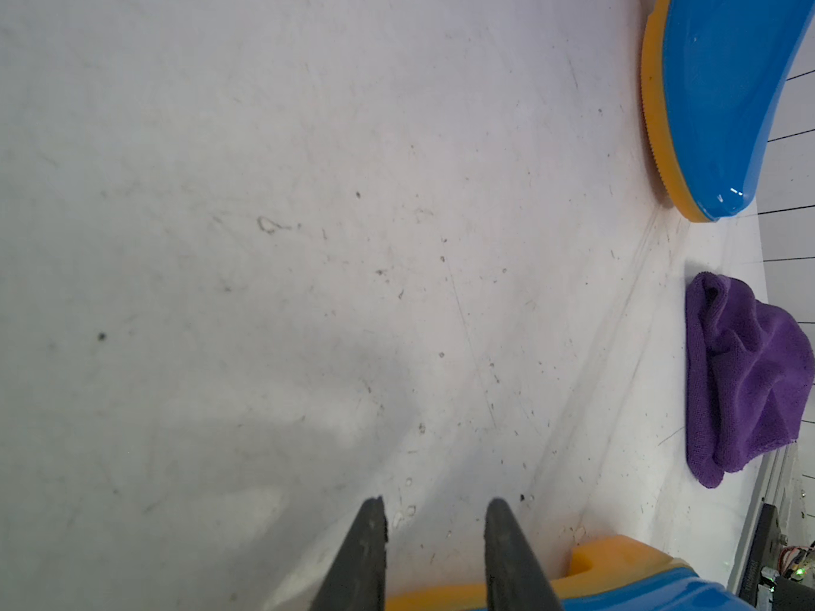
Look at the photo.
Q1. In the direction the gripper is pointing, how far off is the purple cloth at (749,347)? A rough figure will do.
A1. 0.16 metres.

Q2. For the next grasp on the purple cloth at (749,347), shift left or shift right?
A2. I'm going with right.

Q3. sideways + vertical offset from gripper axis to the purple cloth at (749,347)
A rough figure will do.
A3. You'd move 0.22 metres right and 0.06 metres down.

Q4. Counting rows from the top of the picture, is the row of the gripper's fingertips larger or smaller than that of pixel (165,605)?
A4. The row number is smaller for the gripper's fingertips.

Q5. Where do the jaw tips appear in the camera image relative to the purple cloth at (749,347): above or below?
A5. In the camera image, the jaw tips are below the purple cloth at (749,347).

